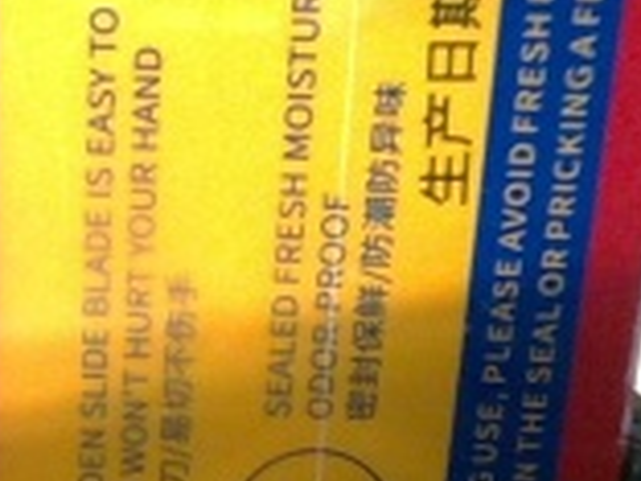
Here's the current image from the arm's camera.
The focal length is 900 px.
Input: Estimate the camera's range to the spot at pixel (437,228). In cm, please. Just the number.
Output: 7.0
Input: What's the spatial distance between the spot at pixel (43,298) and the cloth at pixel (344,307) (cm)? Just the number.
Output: No cloth in this image
